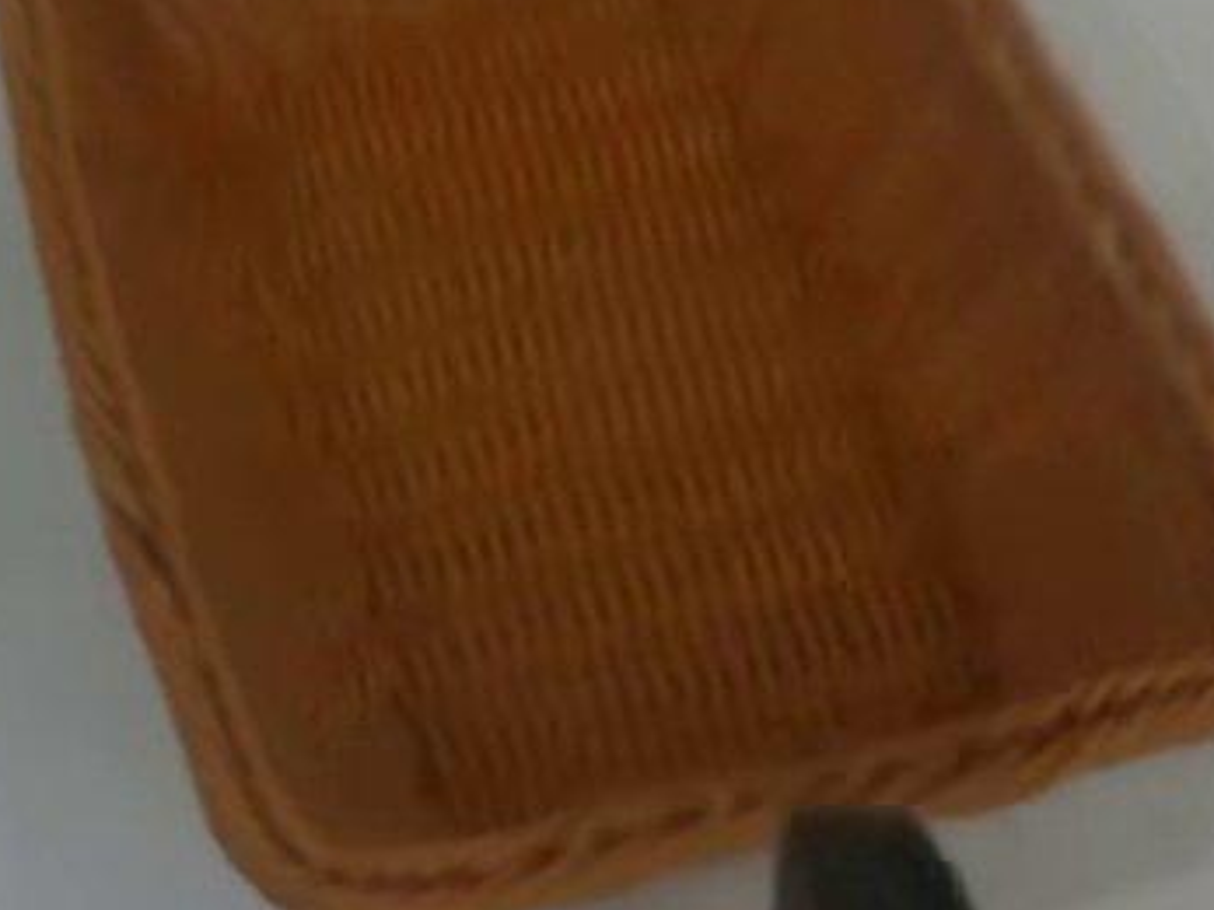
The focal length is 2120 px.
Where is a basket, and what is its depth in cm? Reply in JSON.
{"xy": [659, 397], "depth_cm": 48.3}
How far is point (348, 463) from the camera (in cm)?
48.2
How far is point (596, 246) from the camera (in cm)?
50.7
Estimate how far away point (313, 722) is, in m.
0.417
